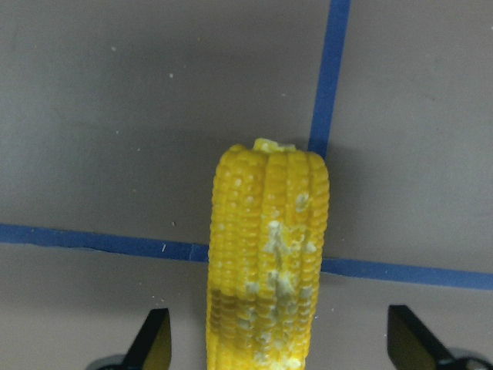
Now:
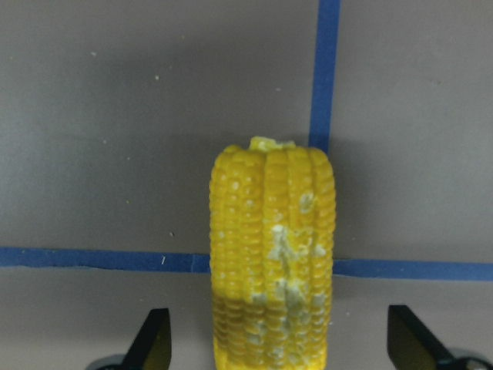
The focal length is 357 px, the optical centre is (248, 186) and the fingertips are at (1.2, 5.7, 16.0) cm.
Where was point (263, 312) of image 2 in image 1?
[254, 300]
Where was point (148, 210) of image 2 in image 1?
[153, 200]
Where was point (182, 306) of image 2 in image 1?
[178, 291]
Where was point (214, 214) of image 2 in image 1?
[216, 207]
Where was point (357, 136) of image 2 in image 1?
[354, 144]
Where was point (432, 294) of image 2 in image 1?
[413, 295]
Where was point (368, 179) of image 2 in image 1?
[361, 184]
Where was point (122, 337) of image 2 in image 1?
[120, 315]
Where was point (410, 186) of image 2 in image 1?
[399, 194]
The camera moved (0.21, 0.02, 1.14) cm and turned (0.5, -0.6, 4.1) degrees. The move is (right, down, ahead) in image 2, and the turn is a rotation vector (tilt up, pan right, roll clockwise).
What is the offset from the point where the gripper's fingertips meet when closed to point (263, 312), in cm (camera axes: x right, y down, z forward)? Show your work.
Same point in image 1: (254, 300)
Lens distortion: small
Without the rotation = (254, 300) rotated by (-0.5, 0.6, -4.1) degrees = (266, 303)
Parallax in y = 303 - 312 = -9 px, too small to triangulate
Estimated depth ≈ 13.3 cm
Right of the camera = (x - centre x) × depth / focal length = (263 - 248) × 13.3 / 357 = 0.6 cm
Down from the camera = (y - centre y) × depth / focal length = (312 - 186) × 13.3 / 357 = 4.7 cm
Offset = (right, down, depth) - fingertips = (0.6, 4.7, 13.3) - (1.2, 5.7, 16.0) = (-0.6, -1.0, -2.7) cm
Is that point where the fingertips would close? maybe
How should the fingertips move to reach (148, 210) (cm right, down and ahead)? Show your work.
Same point in image 1: (153, 200)
Lens distortion: small
Without the rotation = (153, 200) rotated by (-0.5, 0.6, -4.1) degrees = (158, 210)
Parallax in x = 158 - 148 = 10 px
Pixels from centre = 158 - 248 = -90 px
Depth = (focal length × move right - pixels from centre × move ahead) / parallax = (357 × 0.21 - (-90) × 1.14) / 10 = (74.97 - (-102.6)) / 10 = 177.57 / 10 = 17.8 cm
Right of the camera = (x - centre x) × depth / focal length = (148 - 248) × 17.8 / 357 = -5.0 cm
Down from the camera = (y - centre y) × depth / focal length = (210 - 186) × 17.8 / 357 = 1.2 cm
Offset = (right, down, depth) - fingertips = (-5.0, 1.2, 17.8) - (1.2, 5.7, 16.0) = (-6.2, -4.5, 1.8) cm
Is that point where the fingertips would close? no
